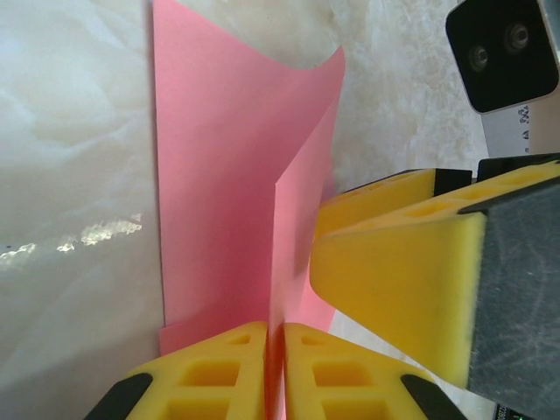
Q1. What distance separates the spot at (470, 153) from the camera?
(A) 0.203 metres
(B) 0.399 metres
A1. B

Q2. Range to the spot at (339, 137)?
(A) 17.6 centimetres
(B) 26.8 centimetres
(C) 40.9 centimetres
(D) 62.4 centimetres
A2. A

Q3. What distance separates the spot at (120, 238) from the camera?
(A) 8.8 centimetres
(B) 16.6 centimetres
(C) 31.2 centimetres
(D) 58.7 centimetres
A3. A

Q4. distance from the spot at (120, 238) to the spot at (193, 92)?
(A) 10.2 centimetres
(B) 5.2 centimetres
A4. B

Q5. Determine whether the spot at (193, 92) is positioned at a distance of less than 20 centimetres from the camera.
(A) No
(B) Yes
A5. B

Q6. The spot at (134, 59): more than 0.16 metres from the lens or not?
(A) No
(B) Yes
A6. A

